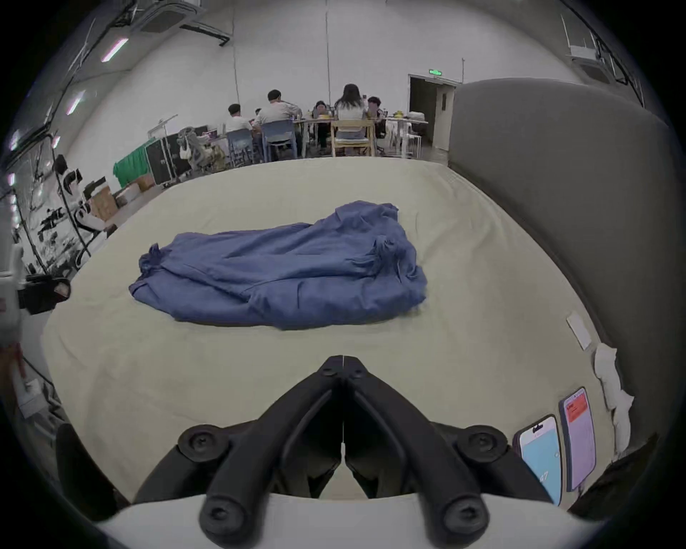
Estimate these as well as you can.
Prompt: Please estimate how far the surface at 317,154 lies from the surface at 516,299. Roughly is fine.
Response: ~4160 millimetres

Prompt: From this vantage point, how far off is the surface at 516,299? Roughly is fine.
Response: ~284 millimetres

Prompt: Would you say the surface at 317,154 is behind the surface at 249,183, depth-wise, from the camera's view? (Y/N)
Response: Y

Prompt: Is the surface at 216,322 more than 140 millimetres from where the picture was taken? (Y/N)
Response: Y

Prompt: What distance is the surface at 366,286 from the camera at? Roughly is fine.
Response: ~294 millimetres

